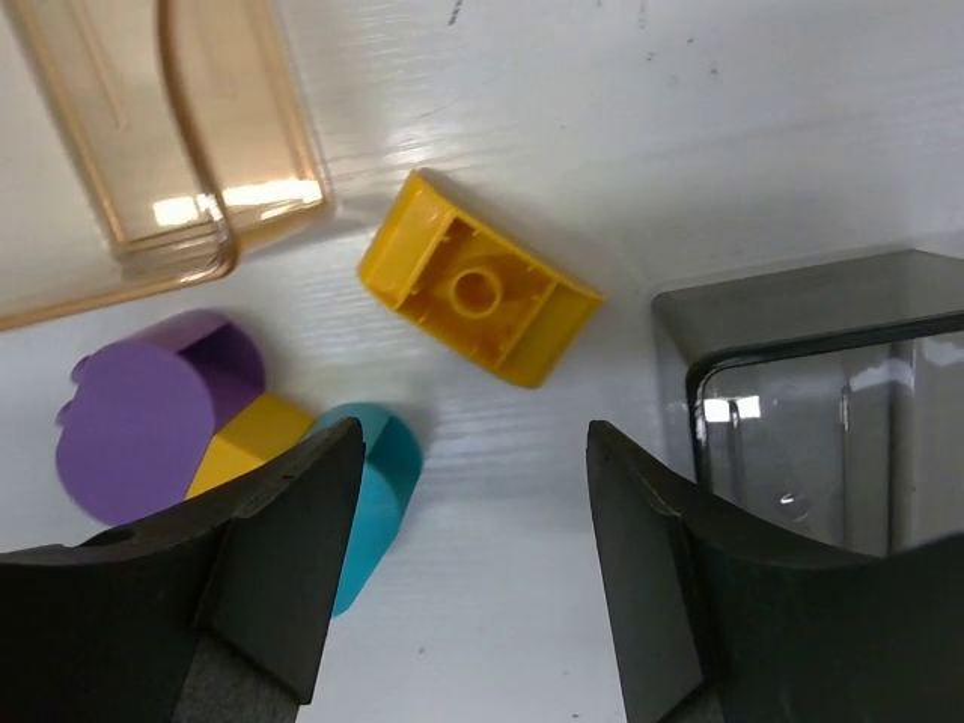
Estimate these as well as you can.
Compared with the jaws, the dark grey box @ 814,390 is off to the right.
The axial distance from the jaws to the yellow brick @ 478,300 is 1 in.
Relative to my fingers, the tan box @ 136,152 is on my left.
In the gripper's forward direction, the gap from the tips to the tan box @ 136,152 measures 3 in.
